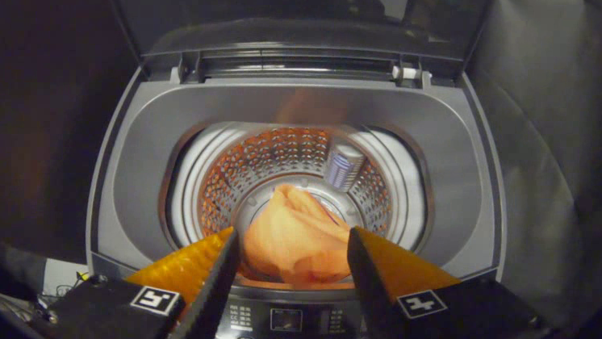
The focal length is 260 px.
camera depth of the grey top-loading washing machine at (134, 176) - 21.9 cm
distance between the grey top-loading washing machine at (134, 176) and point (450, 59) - 34.4 cm
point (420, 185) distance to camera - 26.4 cm
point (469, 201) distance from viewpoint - 20.1 cm
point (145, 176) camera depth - 23.1 cm
